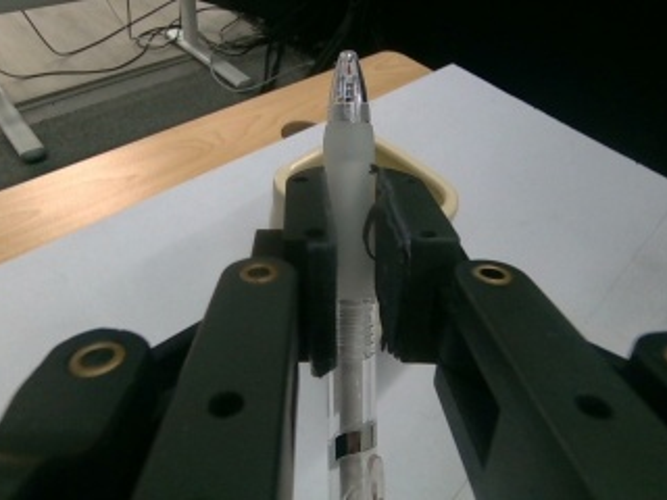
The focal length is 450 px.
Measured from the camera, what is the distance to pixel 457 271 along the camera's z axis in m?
0.08

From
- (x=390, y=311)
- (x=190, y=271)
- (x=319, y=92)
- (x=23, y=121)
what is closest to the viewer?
(x=390, y=311)

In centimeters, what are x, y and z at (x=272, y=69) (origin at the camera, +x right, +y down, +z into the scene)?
(-24.9, -72.7, 181.4)

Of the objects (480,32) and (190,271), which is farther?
(480,32)

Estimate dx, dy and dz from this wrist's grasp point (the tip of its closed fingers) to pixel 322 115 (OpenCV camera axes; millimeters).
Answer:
(-14, -146, 400)

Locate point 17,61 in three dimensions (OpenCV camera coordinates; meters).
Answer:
(-1.143, -0.683, 1.587)

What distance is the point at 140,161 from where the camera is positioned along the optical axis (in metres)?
0.42

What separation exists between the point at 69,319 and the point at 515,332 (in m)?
0.29

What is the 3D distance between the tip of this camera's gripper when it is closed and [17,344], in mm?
253

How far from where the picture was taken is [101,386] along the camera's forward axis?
0.06m

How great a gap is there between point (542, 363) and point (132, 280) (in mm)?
296

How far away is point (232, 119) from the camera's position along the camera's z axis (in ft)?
1.58

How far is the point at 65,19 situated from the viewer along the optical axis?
1.83 meters

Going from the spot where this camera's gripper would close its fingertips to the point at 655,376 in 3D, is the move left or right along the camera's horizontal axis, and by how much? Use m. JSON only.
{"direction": "right", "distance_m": 0.043}

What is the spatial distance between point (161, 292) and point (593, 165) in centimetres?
44.5

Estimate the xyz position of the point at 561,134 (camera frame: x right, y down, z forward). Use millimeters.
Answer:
(258, -131, 517)

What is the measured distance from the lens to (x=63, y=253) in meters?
0.31

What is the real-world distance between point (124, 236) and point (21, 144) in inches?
48.33

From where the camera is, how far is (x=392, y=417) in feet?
0.88

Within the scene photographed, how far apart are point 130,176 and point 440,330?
383 millimetres

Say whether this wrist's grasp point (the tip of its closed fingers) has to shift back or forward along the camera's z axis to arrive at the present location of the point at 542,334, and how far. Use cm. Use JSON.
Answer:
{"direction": "back", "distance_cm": 4.1}

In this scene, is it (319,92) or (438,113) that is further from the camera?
(319,92)

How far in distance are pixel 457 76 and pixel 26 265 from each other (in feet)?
1.68

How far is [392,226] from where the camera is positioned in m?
0.09

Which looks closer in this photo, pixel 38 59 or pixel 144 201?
pixel 144 201

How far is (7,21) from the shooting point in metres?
1.75

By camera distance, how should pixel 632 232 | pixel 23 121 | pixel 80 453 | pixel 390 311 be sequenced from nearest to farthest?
pixel 80 453 < pixel 390 311 < pixel 632 232 < pixel 23 121
